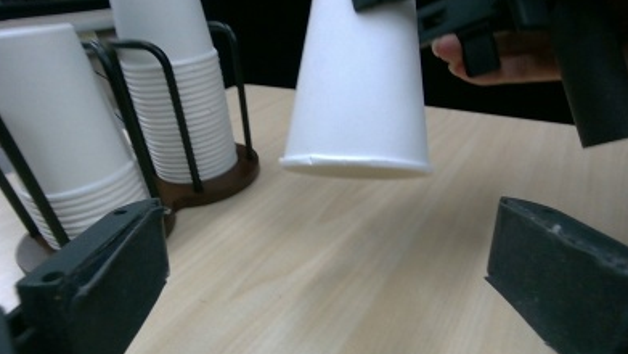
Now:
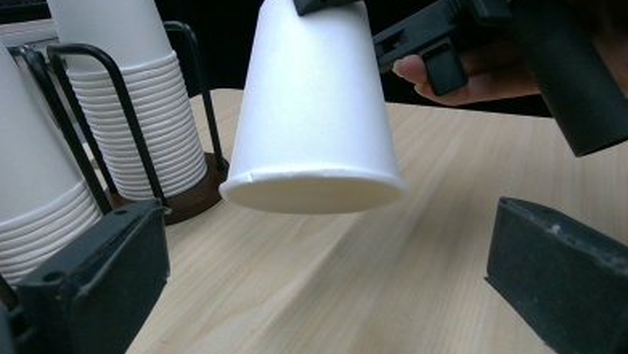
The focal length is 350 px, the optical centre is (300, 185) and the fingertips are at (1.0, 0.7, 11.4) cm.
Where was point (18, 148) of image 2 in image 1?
[87, 129]
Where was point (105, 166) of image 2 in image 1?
[147, 150]
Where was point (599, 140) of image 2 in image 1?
[608, 133]
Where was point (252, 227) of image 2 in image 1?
[279, 211]
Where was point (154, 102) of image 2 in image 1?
[197, 94]
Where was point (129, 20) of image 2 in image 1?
[179, 20]
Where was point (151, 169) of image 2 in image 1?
[191, 154]
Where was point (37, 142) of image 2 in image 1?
[101, 125]
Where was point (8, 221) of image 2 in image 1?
[75, 190]
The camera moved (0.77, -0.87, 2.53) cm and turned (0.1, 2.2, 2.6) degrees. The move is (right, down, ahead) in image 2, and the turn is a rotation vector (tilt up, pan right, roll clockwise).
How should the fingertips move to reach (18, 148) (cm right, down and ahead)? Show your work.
In image 1: (87, 129)
Lens distortion: small
With the camera's turn undone = (87, 129) rotated by (-0.1, -2.2, -2.6) degrees = (66, 139)
Disparity in x = 66 - 18 = 48 px
Pixels from centre = 66 - 300 = -234 px
Depth = (focal length × move right - pixels from centre × move ahead) / disparity = (350 × 0.77 - (-234) × 2.53) / 48 = (269.5 - (-592.02)) / 48 = 861.52 / 48 = 17.9 cm
Right of the camera ≈ -14.6 cm
Down from the camera ≈ -1.9 cm
From the fingertips = (right, down, depth) - fingertips = (-14.6, -1.9, 17.9) - (1.0, 0.7, 11.4) = (-15.6, -2.6, 6.5) cm
Would the fingertips close on that exact spot? no
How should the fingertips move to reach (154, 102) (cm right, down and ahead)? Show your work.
In image 1: (197, 94)
Lens distortion: small
With the camera's turn undone = (197, 94) rotated by (-0.1, -2.2, -2.6) degrees = (178, 99)
Disparity in x = 178 - 154 = 24 px
Pixels from centre = 178 - 300 = -122 px
Depth = (focal length × move right - pixels from centre × move ahead) / disparity = (350 × 0.77 - (-122) × 2.53) / 24 = (269.5 - (-308.66)) / 24 = 578.16 / 24 = 24.1 cm
Right of the camera = (x - centre x) × depth / focal length = (154 - 300) × 24.1 / 350 = -10.1 cm
Down from the camera = (y - centre y) × depth / focal length = (102 - 185) × 24.1 / 350 = -5.7 cm
From the fingertips = (right, down, depth) - fingertips = (-10.1, -5.7, 24.1) - (1.0, 0.7, 11.4) = (-11.1, -6.4, 12.7) cm
Would the fingertips close on that exact spot? no
